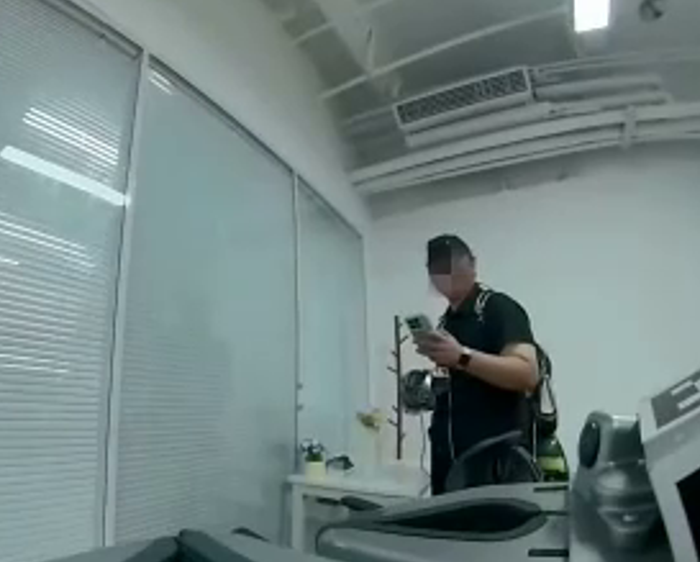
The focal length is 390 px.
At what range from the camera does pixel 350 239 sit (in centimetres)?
275.3

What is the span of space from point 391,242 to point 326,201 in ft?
2.811

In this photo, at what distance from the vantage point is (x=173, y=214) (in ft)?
3.927

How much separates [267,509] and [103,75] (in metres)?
1.770

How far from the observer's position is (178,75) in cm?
133.5

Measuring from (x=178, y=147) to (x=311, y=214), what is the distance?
1024 millimetres

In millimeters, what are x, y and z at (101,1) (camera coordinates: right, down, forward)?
(-753, -1040, 1044)

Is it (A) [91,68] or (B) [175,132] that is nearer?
(A) [91,68]

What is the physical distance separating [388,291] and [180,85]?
2.064 m

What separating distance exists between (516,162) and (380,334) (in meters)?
1.507

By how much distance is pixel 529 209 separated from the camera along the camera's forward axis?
2967 millimetres

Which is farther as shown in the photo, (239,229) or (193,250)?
(239,229)

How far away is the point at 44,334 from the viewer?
0.708 m

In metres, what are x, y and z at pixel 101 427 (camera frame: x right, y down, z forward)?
(-0.626, 0.383, 0.811)

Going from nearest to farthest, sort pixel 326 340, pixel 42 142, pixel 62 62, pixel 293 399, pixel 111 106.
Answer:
pixel 42 142
pixel 62 62
pixel 111 106
pixel 293 399
pixel 326 340

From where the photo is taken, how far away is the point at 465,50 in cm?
274.6

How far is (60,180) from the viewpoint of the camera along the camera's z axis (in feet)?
2.671

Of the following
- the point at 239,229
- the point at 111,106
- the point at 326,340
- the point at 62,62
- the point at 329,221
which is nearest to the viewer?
the point at 62,62

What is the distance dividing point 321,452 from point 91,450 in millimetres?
1103

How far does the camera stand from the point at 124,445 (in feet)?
2.817

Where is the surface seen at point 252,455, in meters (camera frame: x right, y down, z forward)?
(-0.348, 0.688, 1.403)

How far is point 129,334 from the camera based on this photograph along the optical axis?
37.09 inches

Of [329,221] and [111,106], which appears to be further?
[329,221]
